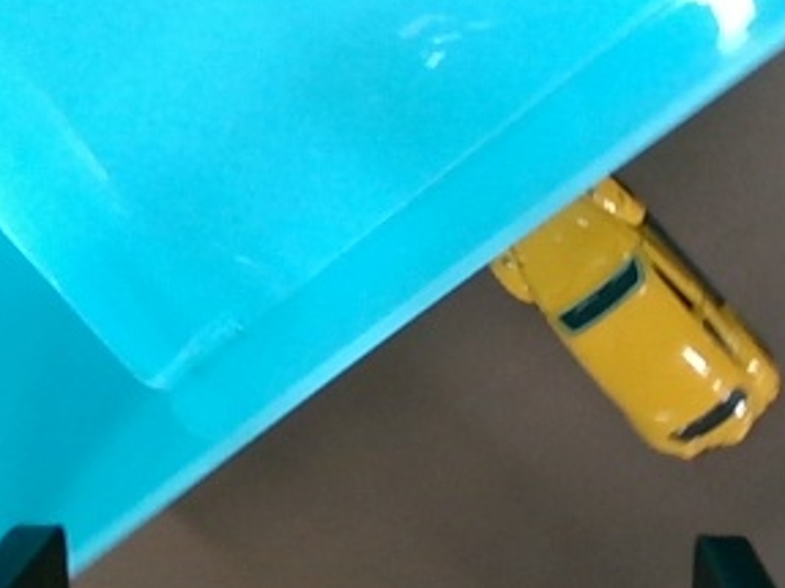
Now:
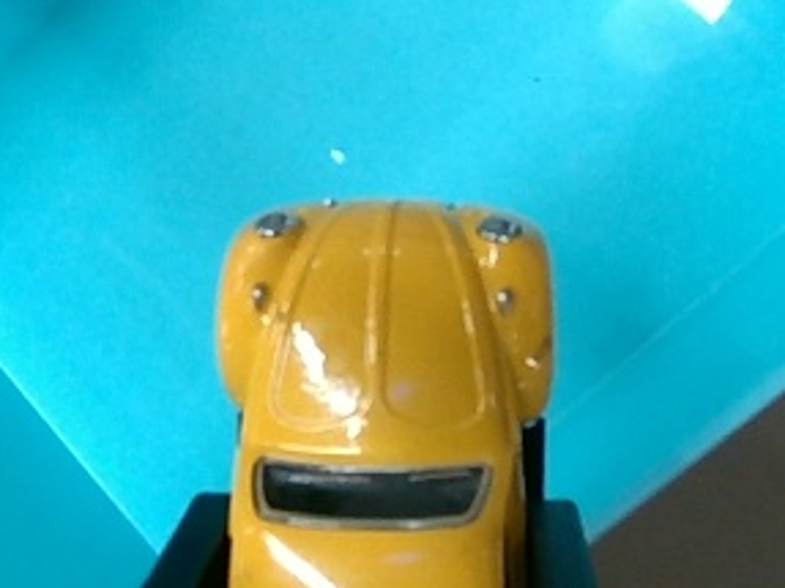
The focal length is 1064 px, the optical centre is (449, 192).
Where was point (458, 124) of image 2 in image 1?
out of view
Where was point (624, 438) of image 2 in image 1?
[583, 130]
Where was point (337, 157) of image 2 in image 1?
out of view
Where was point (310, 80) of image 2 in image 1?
out of view
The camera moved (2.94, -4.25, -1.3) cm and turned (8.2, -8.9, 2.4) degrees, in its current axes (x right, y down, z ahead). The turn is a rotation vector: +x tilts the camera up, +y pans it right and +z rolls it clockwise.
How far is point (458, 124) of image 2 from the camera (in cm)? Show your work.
Match in image 1: out of view, so can't triangulate
Estimated depth ~ 33.5 cm
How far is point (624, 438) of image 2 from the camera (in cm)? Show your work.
Match in image 1: (583, 130)
Lens distortion: small
With the camera's turn undone = (583, 130) rotated by (-8.2, 8.9, -2.4) degrees = (757, 274)
Disparity in y = 274 - 438 = -164 px
Pixels from centre = 274 - 192 = 82 px
Depth = (focal length * move down - pixels from centre * move ahead) / disparity = (1064 * (-4.25) - 82 * (-1.3)) / (-164) = (-4522 - (-106.6)) / (-164) = -4415.4 / (-164) = 26.9 cm
